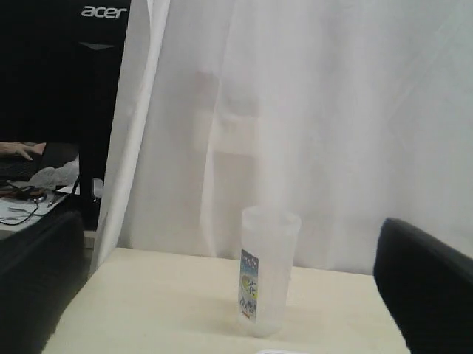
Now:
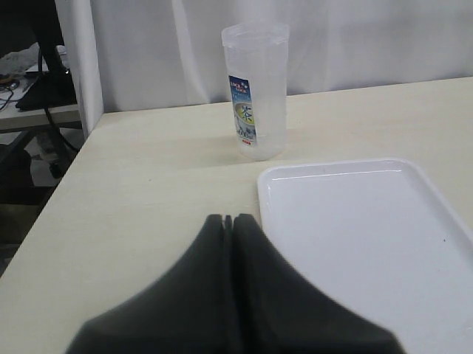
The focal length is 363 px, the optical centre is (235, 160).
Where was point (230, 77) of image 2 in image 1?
[242, 250]
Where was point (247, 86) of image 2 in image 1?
[256, 263]
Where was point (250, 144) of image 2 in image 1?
[249, 317]
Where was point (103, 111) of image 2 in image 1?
[116, 245]
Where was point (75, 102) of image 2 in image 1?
[94, 230]
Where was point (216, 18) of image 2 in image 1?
[238, 188]
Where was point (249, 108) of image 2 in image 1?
[254, 283]
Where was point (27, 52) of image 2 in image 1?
[62, 170]
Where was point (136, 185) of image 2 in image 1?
[130, 338]
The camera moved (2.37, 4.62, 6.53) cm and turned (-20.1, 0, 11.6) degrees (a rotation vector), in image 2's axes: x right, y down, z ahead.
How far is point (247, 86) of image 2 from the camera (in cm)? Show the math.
Match in image 1: (256, 263)
Lens distortion: small
With the camera's turn undone = (256, 263) rotated by (20.1, 0, -11.6) degrees = (262, 128)
Parallax in y = 128 − 86 = 42 px
Pixels from centre = 128 − 160 = -32 px
Depth = (focal length × move down − pixels from centre × move ahead) / parallax = (363 × 4.62 − (-32) × 6.53) / 42 = (1677.06 − (-208.96)) / 42 = 1886.02 / 42 = 44.9 cm
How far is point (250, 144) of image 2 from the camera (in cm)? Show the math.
Match in image 1: (249, 317)
Lens distortion: small
With the camera's turn undone = (249, 317) rotated by (20.1, 0, -11.6) degrees = (264, 176)
Parallax in y = 176 − 144 = 32 px
Pixels from centre = 176 − 160 = 16 px
Depth = (focal length × move down − pixels from centre × move ahead) / parallax = (363 × 4.62 − 16 × 6.53) / 32 = (1677.06 − 104.48) / 32 = 1572.58 / 32 = 49.1 cm
